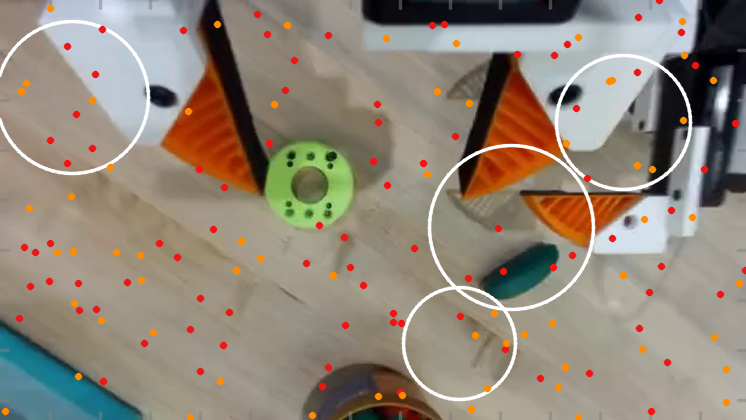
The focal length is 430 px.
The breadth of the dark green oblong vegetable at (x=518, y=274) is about 3.3 cm.
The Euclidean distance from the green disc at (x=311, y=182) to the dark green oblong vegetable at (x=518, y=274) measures 22.1 cm.
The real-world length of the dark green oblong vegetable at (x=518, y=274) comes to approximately 8.5 cm.
